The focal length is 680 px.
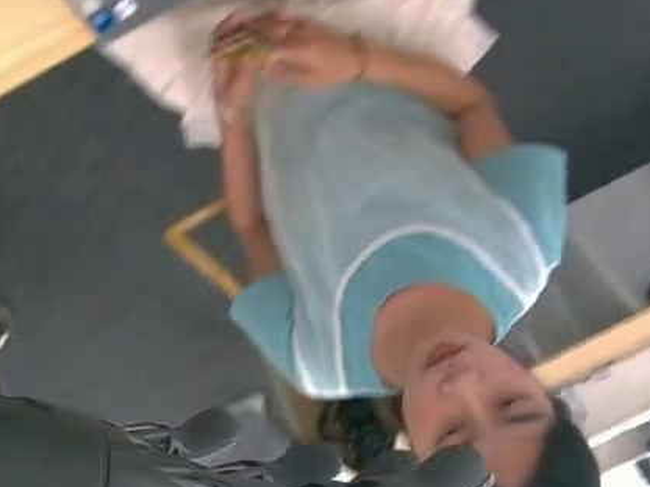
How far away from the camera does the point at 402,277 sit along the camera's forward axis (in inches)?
30.98

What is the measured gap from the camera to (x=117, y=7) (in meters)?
0.59

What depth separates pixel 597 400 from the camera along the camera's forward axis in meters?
2.56

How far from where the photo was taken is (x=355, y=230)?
80.4 cm

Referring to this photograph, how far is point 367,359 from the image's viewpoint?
31.25 inches

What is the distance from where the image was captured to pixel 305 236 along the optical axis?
843 millimetres

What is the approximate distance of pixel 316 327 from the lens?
817 mm

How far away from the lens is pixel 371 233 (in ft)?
2.62
